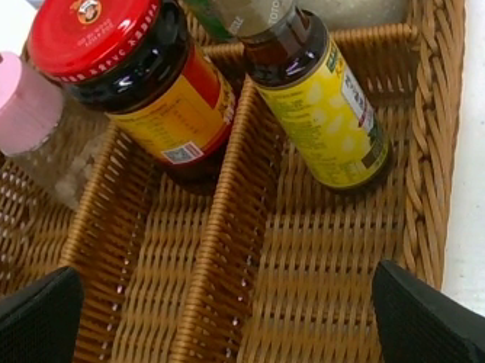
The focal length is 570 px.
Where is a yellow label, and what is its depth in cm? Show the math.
Location: (324, 111)
Edge pixels: (295, 145), (366, 99)
Apparent span = √((366 − 295)² + (145 − 99)²) = 85 px
Physical span ≈ 3.8 cm
Distance = focal length × physical span ÷ apparent span = 570 × 3.8 ÷ 85 = 25.5 cm
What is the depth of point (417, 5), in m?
0.336
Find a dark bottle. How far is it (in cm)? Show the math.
Location: (295, 66)
Edge pixels: (256, 83), (330, 39)
Apparent span = √((330 − 256)² + (83 − 39)²) = 86 px
Physical span ≈ 3.4 cm
Distance = focal length × physical span ÷ apparent span = 570 × 3.4 ÷ 86 = 22.5 cm
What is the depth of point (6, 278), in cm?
38.1
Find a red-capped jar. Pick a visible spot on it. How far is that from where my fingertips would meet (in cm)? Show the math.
Where the fingertips would meet: pixel (225, 276), depth ≈ 14.9 cm
Red-capped jar: pixel (108, 34), depth ≈ 23.3 cm
Forward = object depth − fingertip depth = 23.3 − 14.9 = 8.4 cm
Right of the fingertips ≈ -5.1 cm
Down from the fingertips ≈ -8.8 cm
Distance = √(forward² + right² + down²) = √(8.4² + (-5.1)² + (-8.8)²) = 13.2 cm
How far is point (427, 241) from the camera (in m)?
0.228
